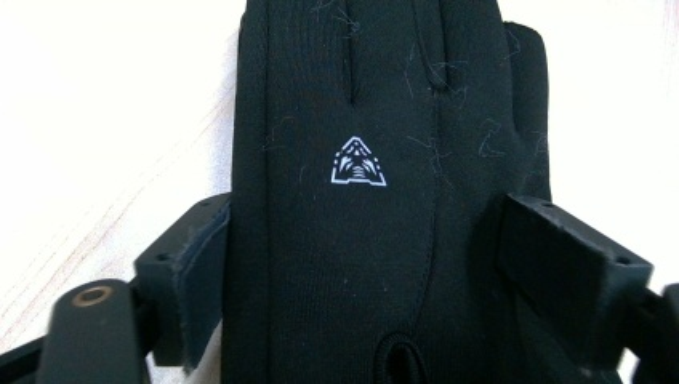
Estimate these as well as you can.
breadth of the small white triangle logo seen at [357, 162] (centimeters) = 1.2
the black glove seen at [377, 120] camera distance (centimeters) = 9.5
